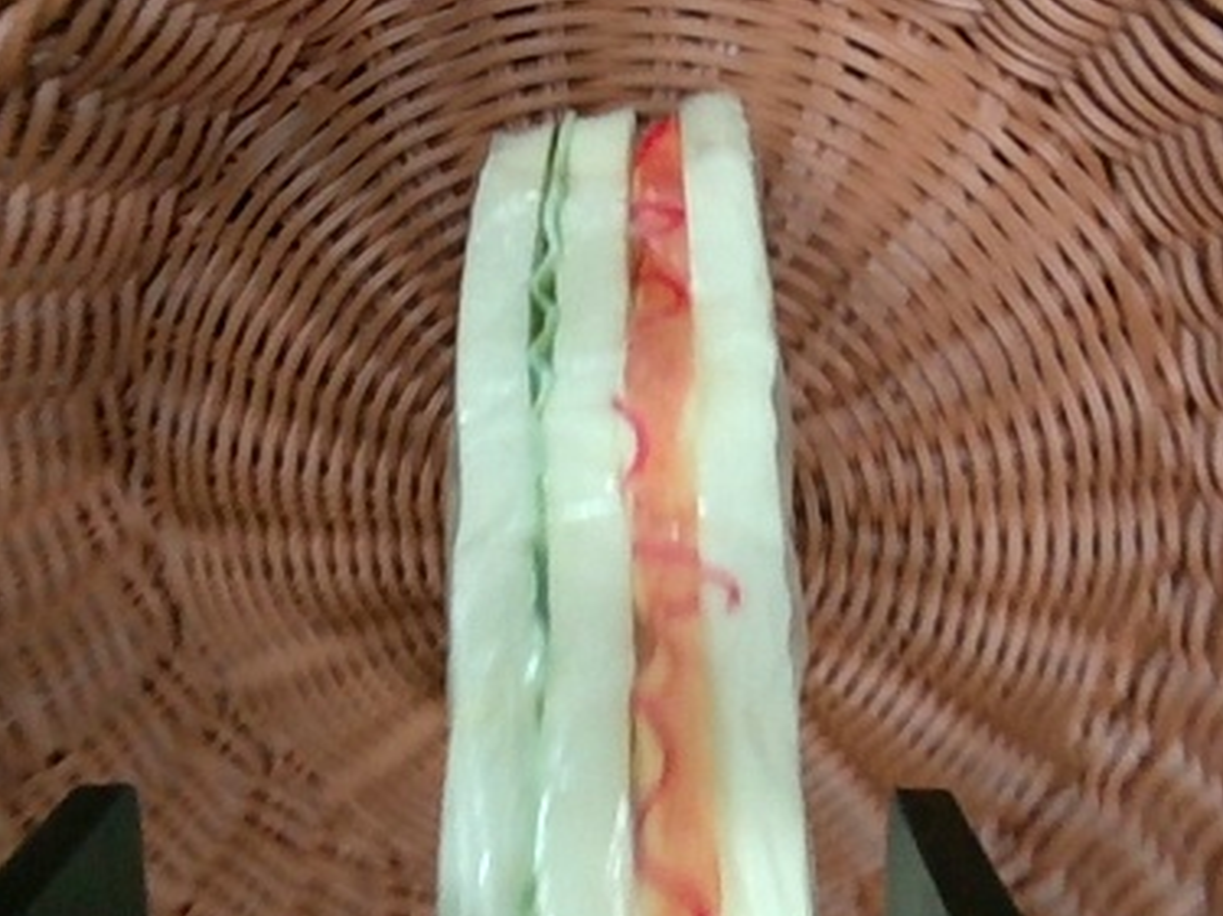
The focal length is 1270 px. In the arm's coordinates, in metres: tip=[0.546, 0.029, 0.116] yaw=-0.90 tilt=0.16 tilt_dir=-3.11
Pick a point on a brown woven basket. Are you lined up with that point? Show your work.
Brown woven basket: at (1133, 252)
Going straight down, the gripper lands at: (531, 784)
Gap right in the picture ≈ 0.099 m
Gap up in the picture ≈ 0.054 m
Picture right, in the arm's axes = (cos(yaw), sin(yaw)) = (cos(-0.90), sin(-0.90)) = (0.622, -0.783)
Picture up, in the arm's axes = (-sin(yaw), cos(yaw)) = (0.783, 0.622)
Move = gap right * picture right + gap up * picture up = 0.099 * (0.622, -0.783) + 0.054 * (0.783, 0.622) = (0.104, -0.044) m
New position = tip + move = (0.546, 0.029) + (0.104, -0.044) = (0.650, -0.015) m
Distance to move = sqrt(0.104^2 + (-0.044)^2) = 0.113 m
Lined up (within 0.02 m)? 0.113 >= 0.02, so no
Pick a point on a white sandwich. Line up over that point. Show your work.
White sandwich: at (627, 617)
Going straight down, the gripper lands at: (531, 784)
Gap right in the picture ≈ 0.011 m
Gap up in the picture ≈ 0.017 m
Picture right, in the arm's axes = (cos(yaw), sin(yaw)) = (cos(-0.90), sin(-0.90)) = (0.622, -0.783)
Picture up, in the arm's axes = (-sin(yaw), cos(yaw)) = (0.783, 0.622)
Move = gap right * picture right + gap up * picture up = 0.011 * (0.622, -0.783) + 0.017 * (0.783, 0.622) = (0.020, 0.002) m
New position = tip + move = (0.546, 0.029) + (0.020, 0.002) = (0.566, 0.031) m
Distance to move = sqrt(0.020^2 + 0.002^2) = 0.02010 m
Lined up before the move (within 0.02 m)? 0.02010 >= 0.02, so no
